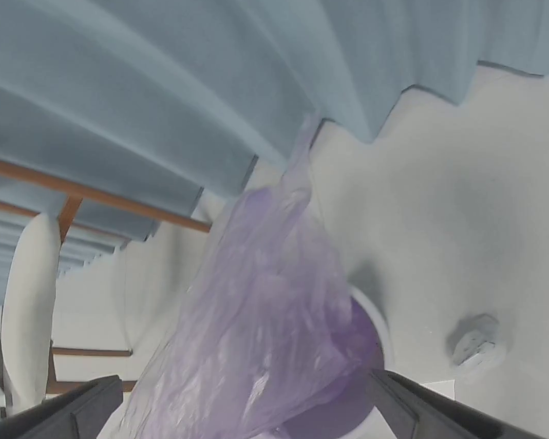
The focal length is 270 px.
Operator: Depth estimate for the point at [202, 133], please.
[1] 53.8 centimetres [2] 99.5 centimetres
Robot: [1]
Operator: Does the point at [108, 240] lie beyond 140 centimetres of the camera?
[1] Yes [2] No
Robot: [2]
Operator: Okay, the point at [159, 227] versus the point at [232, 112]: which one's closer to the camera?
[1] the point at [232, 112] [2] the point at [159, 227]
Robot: [1]
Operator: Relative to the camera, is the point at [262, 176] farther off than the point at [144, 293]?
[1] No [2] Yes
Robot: [1]
